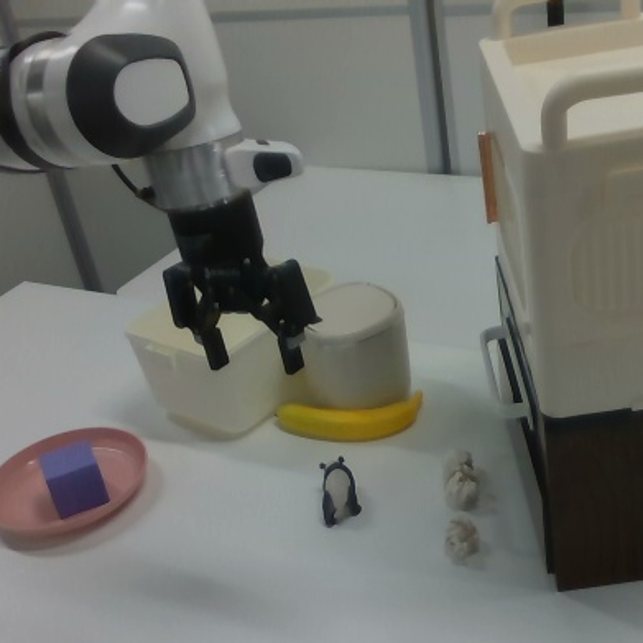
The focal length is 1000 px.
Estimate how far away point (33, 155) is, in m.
0.772
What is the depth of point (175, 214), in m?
0.871
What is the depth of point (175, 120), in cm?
77.2
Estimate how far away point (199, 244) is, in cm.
85.4
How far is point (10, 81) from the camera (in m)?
0.745
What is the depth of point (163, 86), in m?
0.752
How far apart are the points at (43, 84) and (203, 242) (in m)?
0.183
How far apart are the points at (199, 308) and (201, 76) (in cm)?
21.3
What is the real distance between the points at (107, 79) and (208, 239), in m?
0.169
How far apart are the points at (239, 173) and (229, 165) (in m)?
0.011
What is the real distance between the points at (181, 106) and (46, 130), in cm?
10.1
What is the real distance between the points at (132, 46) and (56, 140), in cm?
8.9
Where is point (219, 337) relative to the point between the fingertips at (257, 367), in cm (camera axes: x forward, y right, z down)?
1.6, -3.9, -2.9
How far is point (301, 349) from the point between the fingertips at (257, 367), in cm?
5.9
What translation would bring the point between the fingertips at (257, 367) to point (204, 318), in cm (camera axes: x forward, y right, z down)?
-2.1, -4.5, -4.5
